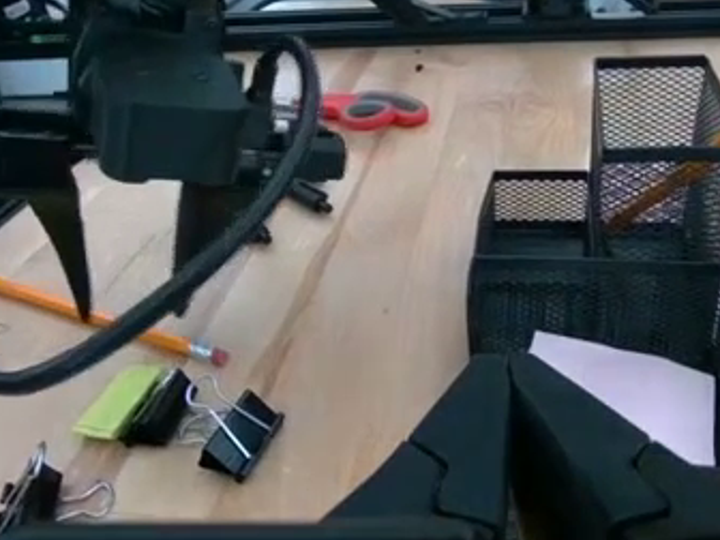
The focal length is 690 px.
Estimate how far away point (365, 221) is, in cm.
42.6
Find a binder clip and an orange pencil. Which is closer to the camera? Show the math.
Binder clip: at (247, 423), depth: about 28.5 cm
Orange pencil: at (5, 288), depth: about 38.7 cm
Comparison: 28.5 < 38.7
Closer to the camera: binder clip
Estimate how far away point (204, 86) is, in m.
0.249
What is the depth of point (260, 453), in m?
0.281
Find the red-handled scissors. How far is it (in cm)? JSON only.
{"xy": [367, 110], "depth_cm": 53.8}
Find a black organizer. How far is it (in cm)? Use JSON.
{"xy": [628, 290], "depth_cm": 28.4}
